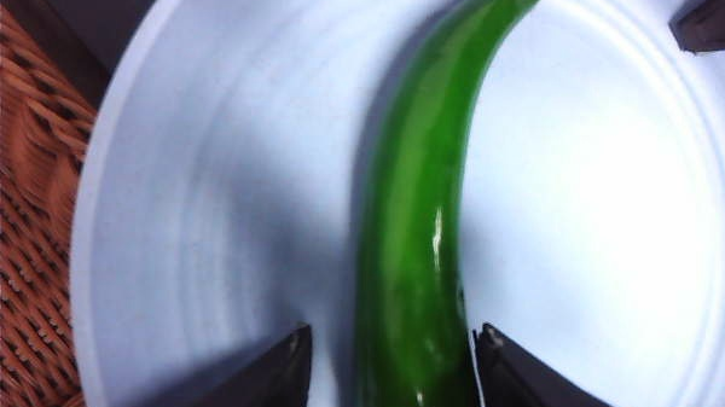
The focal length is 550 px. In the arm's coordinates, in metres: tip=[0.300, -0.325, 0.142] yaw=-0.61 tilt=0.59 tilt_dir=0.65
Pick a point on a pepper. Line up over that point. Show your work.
Pepper: pixel (417, 282)
Where the gripper would land: (400, 364)
Error right in the picture ≈ 0.004 m
Error up in the picture ≈ 0.019 m
Picture right, in the arm's axes = (cos(yaw), sin(yaw)) = (cos(-0.61), sin(-0.61)) = (0.820, -0.573)
Picture up, in the arm's axes = (-sin(yaw), cos(yaw)) = (0.573, 0.820)
Move = error right * picture right + error up * picture up = 0.004 * (0.820, -0.573) + 0.019 * (0.573, 0.820) = (0.014, 0.013) m
New position = tip + move = (0.300, -0.325) + (0.014, 0.013) = (0.314, -0.312) m
Distance to move = sqrt(0.014^2 + 0.013^2) = 0.019 m
Already lined up (within 0.02 m)? 0.019 < 0.02, so yes
